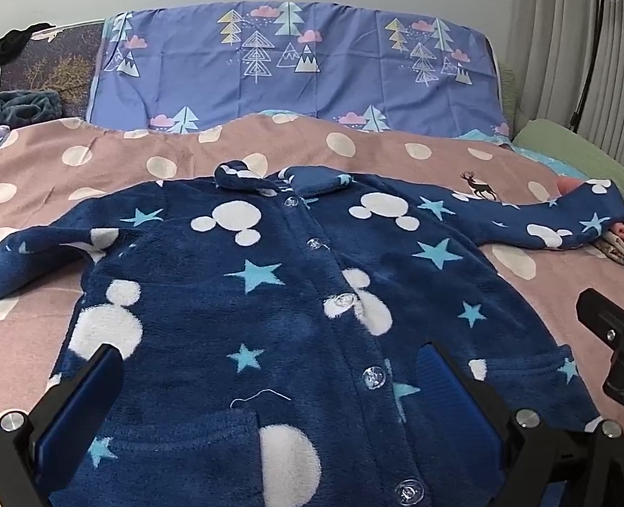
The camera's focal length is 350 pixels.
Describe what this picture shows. A fuzzy dark blue button-front top with stars and white rounded shapes lies on pink bedding, with black and blue gripper fingers in the foreground.
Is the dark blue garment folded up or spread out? It is spread out flat with its sleeves extended to the sides.
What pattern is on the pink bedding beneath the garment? It has pale, whitish spots scattered across it.
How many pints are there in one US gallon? There are eight pints in one US gallon.
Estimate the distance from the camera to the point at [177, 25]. 93.3 cm
